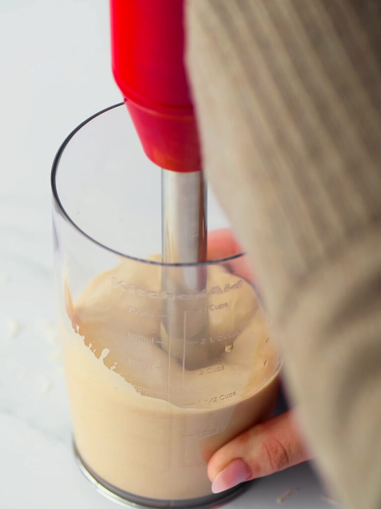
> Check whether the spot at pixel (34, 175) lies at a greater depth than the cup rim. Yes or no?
yes
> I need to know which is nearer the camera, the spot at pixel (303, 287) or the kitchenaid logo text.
the spot at pixel (303, 287)
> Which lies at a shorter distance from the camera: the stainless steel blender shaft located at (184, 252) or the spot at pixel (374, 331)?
the spot at pixel (374, 331)
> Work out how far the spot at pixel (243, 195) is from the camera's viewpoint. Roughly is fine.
approximately 338mm
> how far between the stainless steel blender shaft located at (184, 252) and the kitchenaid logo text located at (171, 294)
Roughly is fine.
approximately 30mm
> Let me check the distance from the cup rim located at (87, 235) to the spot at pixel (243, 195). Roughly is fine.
approximately 170mm
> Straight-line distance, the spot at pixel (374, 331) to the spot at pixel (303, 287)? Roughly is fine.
approximately 26mm
